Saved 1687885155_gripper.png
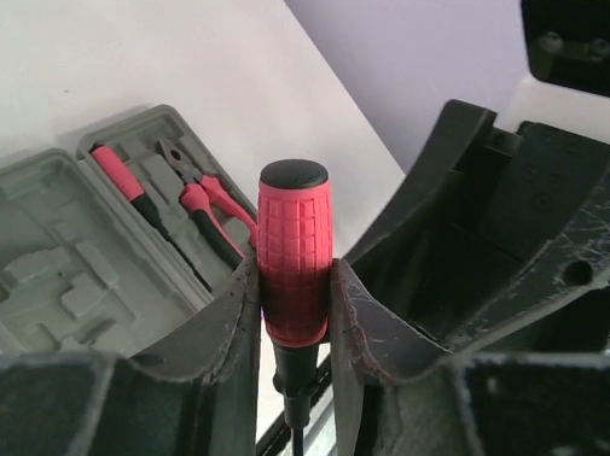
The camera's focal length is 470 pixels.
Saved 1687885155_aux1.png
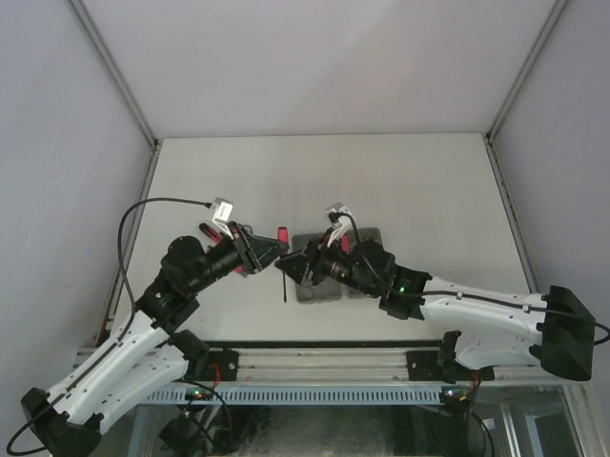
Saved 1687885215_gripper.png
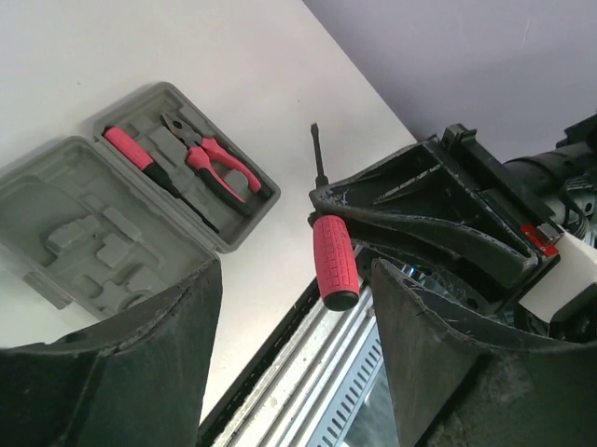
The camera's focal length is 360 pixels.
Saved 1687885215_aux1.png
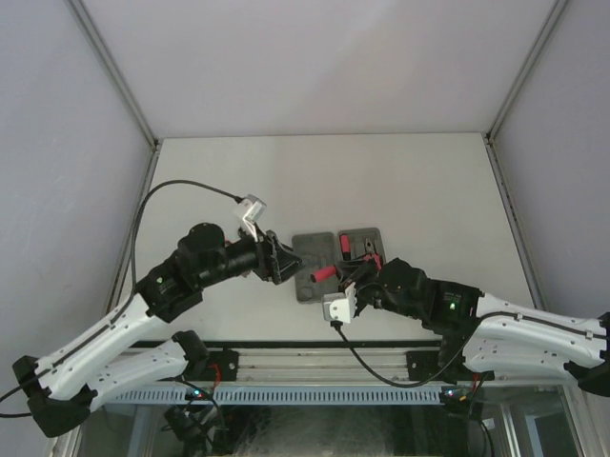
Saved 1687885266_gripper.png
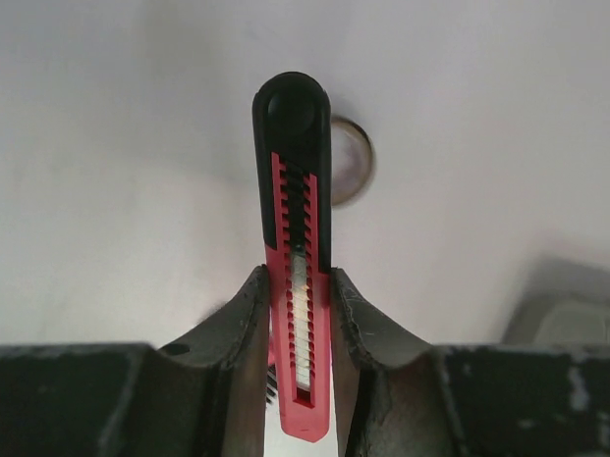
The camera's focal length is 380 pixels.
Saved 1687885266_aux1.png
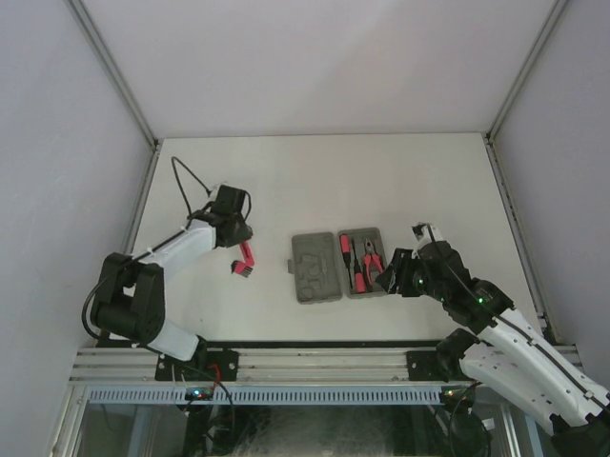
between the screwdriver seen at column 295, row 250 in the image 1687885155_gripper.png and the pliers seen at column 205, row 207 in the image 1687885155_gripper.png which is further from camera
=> the pliers
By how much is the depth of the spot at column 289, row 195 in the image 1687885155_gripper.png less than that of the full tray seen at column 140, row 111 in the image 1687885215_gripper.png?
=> 0.303 m
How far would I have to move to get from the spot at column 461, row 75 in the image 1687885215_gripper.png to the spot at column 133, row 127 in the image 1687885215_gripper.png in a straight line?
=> ~0.580 m
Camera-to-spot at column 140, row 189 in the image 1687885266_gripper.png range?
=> ~0.179 m
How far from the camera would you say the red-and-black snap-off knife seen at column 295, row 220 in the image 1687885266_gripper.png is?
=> ~0.132 m
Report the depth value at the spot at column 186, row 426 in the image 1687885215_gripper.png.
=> ~0.099 m
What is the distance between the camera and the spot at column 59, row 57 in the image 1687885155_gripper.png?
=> ~0.440 m
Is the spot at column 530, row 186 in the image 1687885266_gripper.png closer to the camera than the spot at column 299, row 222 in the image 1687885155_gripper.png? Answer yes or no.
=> no
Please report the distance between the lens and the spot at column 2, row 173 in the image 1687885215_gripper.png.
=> ~0.339 m
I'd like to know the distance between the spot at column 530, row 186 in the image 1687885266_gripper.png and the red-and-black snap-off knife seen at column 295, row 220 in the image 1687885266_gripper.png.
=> ~0.147 m
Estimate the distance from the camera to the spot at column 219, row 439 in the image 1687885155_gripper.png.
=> ~0.069 m
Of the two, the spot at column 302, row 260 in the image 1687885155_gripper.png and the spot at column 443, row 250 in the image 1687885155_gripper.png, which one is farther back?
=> the spot at column 443, row 250 in the image 1687885155_gripper.png
